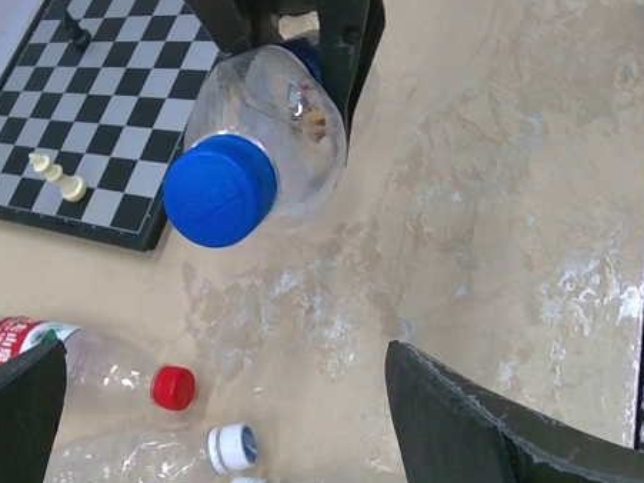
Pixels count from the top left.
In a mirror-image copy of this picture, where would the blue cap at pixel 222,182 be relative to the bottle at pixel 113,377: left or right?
Left

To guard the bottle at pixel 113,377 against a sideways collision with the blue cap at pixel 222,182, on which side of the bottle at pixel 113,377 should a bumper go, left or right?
Right

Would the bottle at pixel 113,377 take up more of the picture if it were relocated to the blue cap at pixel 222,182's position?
Yes

